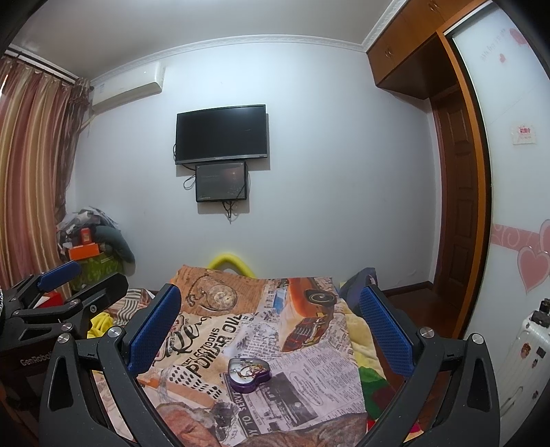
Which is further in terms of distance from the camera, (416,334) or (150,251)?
(150,251)

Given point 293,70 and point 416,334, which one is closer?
point 416,334

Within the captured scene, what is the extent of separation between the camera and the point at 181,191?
1612 millimetres

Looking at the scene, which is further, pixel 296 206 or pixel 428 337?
pixel 296 206

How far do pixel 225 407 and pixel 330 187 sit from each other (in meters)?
1.600

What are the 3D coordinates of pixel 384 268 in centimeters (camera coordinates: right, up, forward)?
(108.9, -38.1, 174.8)

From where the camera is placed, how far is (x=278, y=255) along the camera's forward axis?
169.9cm

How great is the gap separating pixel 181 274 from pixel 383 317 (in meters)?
0.957

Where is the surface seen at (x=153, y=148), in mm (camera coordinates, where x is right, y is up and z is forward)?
(-993, 683, 1552)

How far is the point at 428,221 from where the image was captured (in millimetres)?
1693

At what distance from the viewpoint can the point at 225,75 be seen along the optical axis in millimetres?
1480

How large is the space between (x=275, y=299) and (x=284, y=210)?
2.806 ft

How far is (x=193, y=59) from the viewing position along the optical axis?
4.703 ft

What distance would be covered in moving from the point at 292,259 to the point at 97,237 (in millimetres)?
1634

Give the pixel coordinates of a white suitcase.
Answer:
(526, 347)

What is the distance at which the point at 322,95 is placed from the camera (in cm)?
152.4

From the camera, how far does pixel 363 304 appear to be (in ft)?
0.381

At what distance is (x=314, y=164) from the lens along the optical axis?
1.604m
